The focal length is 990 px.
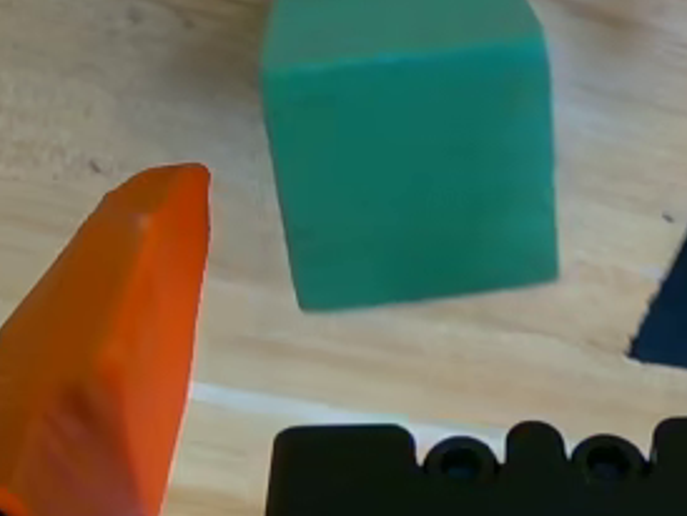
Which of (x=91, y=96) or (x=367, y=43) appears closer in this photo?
(x=367, y=43)

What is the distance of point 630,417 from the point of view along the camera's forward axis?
0.218m

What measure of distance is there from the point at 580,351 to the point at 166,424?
0.368 feet

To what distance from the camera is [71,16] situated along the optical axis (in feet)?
0.556

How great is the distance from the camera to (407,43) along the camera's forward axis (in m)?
0.136

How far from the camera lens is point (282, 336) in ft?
0.672

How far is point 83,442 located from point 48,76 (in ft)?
0.308

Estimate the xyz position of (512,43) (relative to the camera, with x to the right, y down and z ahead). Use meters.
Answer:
(0.023, -0.029, 0.132)

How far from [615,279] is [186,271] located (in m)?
0.100

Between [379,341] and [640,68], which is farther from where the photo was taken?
[379,341]

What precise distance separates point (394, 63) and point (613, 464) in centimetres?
7.1

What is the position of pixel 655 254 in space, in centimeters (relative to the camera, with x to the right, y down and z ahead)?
(6.3, -0.1, 19.6)

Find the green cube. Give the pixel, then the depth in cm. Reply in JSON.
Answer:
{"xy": [409, 136], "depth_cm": 13.7}

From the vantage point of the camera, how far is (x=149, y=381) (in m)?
0.114

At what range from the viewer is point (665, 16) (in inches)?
6.68

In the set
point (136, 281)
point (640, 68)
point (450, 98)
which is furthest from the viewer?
point (640, 68)

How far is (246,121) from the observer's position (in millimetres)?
180

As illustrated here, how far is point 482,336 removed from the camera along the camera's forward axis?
20.6 centimetres
